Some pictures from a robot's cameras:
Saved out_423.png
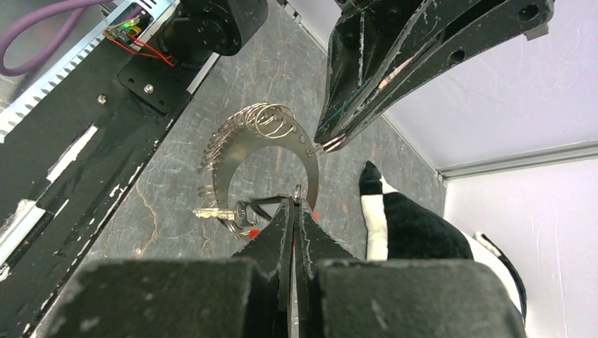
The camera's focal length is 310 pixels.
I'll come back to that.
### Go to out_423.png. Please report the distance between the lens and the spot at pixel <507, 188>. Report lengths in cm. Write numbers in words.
seventy-eight centimetres

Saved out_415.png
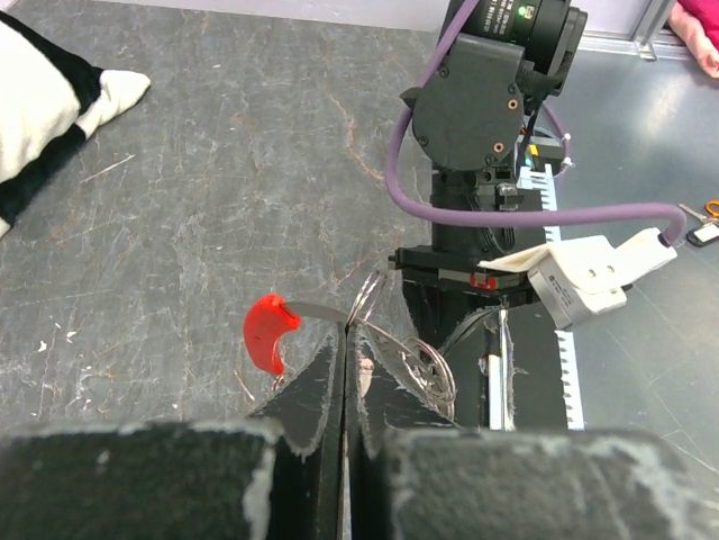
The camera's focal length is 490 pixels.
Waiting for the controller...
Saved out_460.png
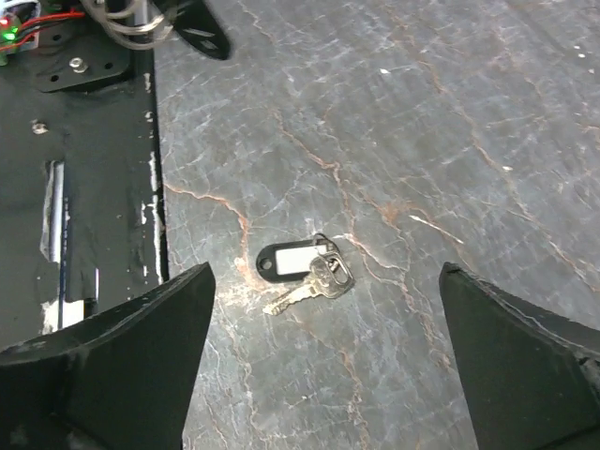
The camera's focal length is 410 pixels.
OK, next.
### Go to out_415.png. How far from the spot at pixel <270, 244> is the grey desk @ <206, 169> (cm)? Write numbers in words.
fourteen centimetres

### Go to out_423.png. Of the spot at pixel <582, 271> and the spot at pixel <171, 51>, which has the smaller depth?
the spot at pixel <171, 51>

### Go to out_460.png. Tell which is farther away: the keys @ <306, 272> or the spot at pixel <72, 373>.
the keys @ <306, 272>

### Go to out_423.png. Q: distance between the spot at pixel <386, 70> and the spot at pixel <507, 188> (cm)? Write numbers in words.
eighty-one centimetres

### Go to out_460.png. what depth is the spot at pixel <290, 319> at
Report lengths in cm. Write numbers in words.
twenty-two centimetres

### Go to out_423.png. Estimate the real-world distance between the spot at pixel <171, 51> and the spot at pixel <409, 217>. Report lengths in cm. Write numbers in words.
forty-seven centimetres

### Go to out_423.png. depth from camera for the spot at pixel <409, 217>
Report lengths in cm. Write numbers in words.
fifty-six centimetres

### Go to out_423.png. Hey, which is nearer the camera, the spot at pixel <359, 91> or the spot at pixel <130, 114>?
the spot at pixel <359, 91>

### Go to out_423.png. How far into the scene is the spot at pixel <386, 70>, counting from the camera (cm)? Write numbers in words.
fifteen centimetres

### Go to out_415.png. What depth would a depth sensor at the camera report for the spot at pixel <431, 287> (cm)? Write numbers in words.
thirty-seven centimetres

